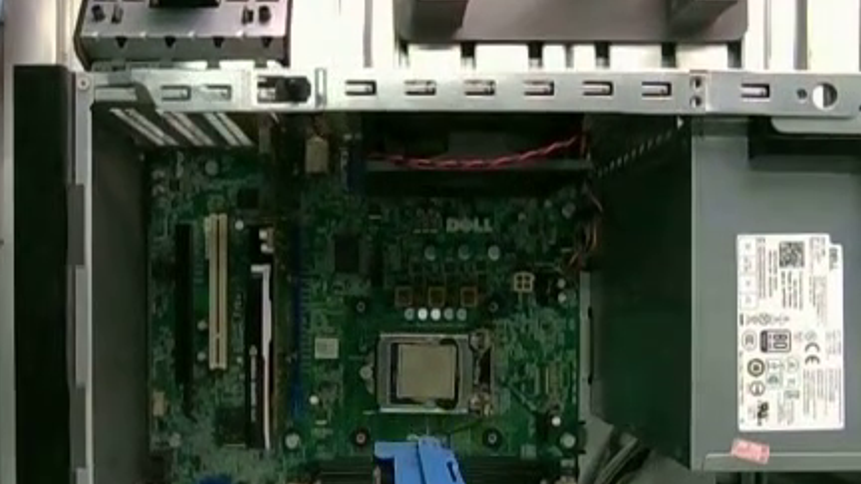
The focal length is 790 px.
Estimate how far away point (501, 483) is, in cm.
44.3
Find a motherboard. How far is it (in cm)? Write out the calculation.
Pixel: (339, 313)
Endpoints: (151, 358), (580, 355)
Span in pixels = √((580 - 151)² + (358 - 355)²) = 429 px
Real span ≈ 24.2 cm
Distance = focal length · real span / span in pixels = 790 · 24.2 / 429 = 44.6 cm
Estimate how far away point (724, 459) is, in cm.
30.8
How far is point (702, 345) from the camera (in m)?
0.308
